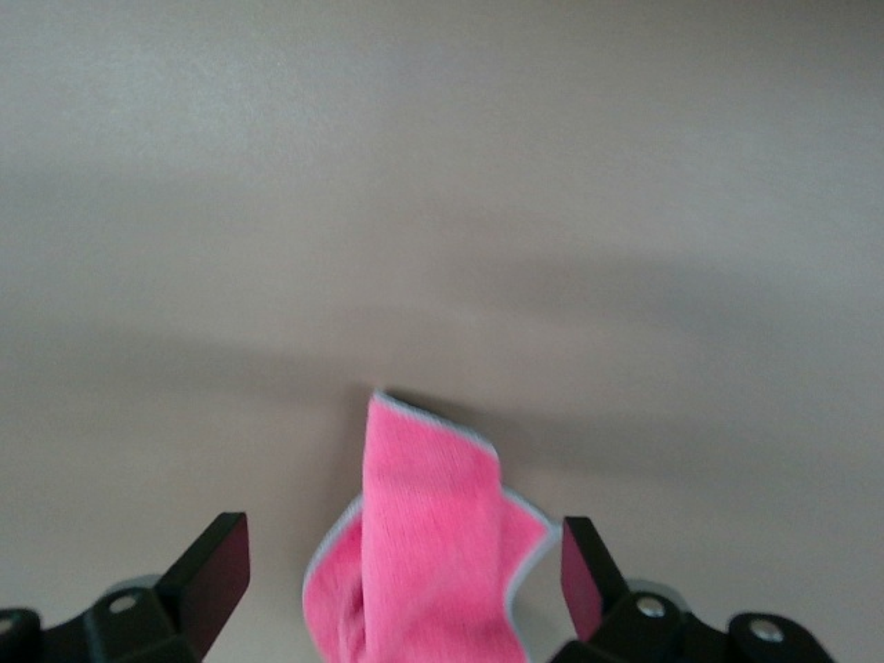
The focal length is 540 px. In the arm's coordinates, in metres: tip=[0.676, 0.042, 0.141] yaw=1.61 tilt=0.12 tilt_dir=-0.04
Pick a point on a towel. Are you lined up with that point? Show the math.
Towel: at (412, 579)
Going straight down, the gripper lands at: (426, 378)
Error right in the picture ≈ -0.008 m
Error up in the picture ≈ -0.096 m
Picture right, in the arm's axes = (cos(yaw), sin(yaw)) = (cos(1.61), sin(1.61)) = (-0.039, 0.999)
Picture up, in the arm's axes = (-sin(yaw), cos(yaw)) = (-0.999, -0.039)
Move = error right × picture right + error up × picture up = -0.008 × (-0.039, 0.999) + (-0.096) × (-0.999, -0.039) = (0.096, -0.004) m
Target = tip + move = (0.676, 0.042) + (0.096, -0.004) = (0.772, 0.038) m
Distance to move = √(0.096² + (-0.004)²) = 0.096 m
Lined up (within 0.02 m)? 0.096 ≥ 0.02, so no
